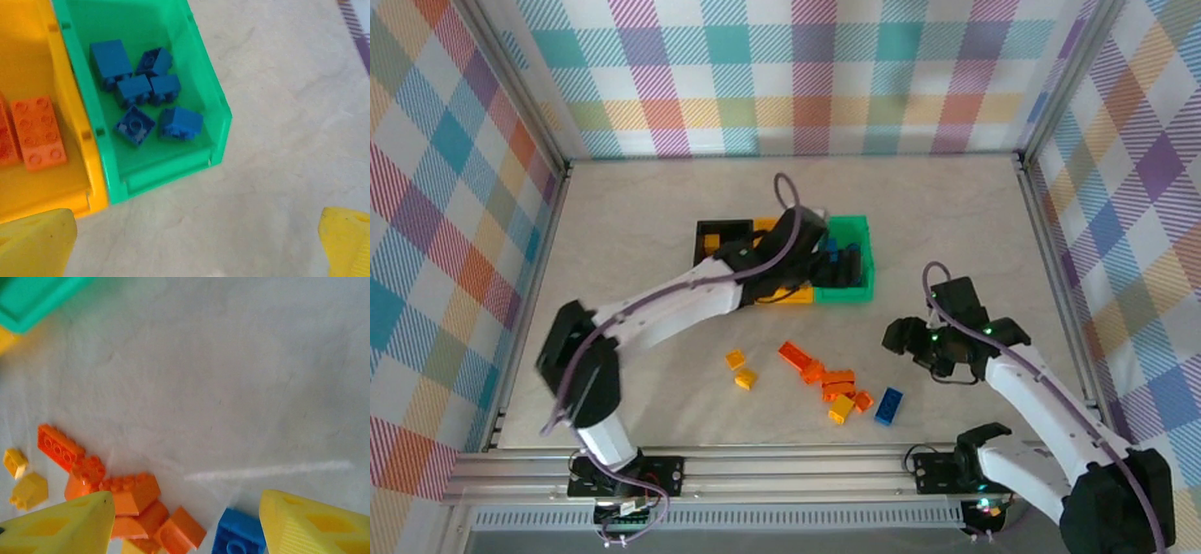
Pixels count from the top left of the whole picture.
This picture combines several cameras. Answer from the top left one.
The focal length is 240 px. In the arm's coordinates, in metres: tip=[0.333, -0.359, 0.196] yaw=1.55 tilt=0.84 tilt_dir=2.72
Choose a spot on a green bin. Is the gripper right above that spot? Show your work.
Green bin: at (205, 72)
Where the gripper would land: (126, 211)
Offset right in the image ≈ 0.051 m
Offset up in the image ≈ 0.126 m
Image right, in the arm's axes = (cos(yaw), sin(yaw)) = (cos(1.55), sin(1.55)) = (0.021, 1.000)
Image up, in the arm's axes = (-sin(yaw), cos(yaw)) = (-1.000, 0.021)
Move = offset right × image right + offset up × image up = 0.051 × (0.021, 1.000) + 0.126 × (-1.000, 0.021) = (-0.125, 0.054) m
Target = tip + move = (0.333, -0.359) + (-0.125, 0.054) = (0.208, -0.305) m
Distance to move = √((-0.125)² + 0.054²) = 0.136 m
Lined up (within 0.02 m)? 0.136 ≥ 0.02, so no
